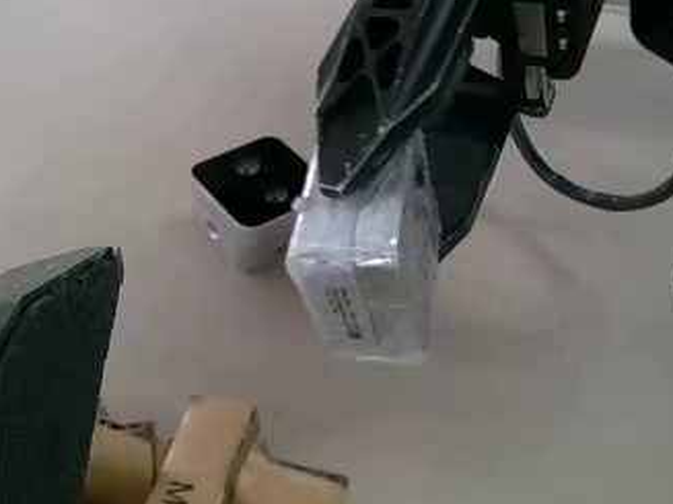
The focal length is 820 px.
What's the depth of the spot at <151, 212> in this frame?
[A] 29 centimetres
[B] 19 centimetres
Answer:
A
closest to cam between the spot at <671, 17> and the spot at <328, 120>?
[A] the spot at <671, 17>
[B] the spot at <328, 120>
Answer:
B
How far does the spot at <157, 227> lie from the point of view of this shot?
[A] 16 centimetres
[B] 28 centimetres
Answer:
B
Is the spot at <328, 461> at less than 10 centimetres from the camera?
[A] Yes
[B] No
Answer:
B
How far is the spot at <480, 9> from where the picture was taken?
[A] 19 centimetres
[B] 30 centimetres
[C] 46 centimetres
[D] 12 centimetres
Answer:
A
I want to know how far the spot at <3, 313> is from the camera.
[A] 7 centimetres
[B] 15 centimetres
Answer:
A
